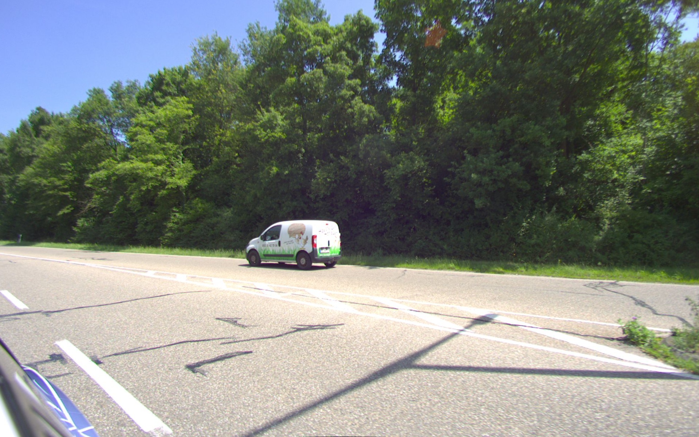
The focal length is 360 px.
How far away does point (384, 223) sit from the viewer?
18.7 m

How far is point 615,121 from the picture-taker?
1728 centimetres

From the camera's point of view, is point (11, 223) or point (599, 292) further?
point (11, 223)

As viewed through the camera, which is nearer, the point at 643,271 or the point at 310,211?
the point at 643,271

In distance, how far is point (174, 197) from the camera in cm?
3172

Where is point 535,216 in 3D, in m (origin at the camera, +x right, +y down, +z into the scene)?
(7.71, -0.01, 14.66)

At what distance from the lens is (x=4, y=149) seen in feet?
176

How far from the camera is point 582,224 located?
14.0 metres

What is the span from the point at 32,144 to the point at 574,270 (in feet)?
190

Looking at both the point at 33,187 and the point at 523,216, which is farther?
the point at 33,187

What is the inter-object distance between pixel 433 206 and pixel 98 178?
31090 mm

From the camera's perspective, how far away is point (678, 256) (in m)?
12.2

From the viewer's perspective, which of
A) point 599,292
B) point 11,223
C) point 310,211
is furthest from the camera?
point 11,223

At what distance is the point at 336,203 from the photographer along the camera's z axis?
1978 centimetres

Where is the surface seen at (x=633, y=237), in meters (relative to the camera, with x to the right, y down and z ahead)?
(10.78, 0.74, 13.53)

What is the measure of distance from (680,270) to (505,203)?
6.32 metres

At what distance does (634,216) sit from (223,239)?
22.3 metres

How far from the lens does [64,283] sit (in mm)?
9816

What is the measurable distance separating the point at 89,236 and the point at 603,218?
4022 cm

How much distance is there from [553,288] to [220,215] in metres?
22.7

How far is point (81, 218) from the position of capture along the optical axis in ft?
138

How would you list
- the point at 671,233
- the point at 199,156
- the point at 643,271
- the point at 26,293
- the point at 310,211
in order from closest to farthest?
the point at 26,293 < the point at 643,271 < the point at 671,233 < the point at 310,211 < the point at 199,156

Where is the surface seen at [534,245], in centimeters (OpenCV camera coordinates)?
(747, 109, 1425)
